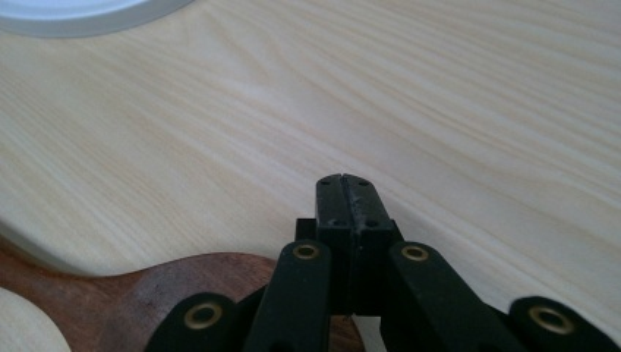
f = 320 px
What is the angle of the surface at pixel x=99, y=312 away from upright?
88 deg.
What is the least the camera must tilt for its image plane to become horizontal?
23 deg.
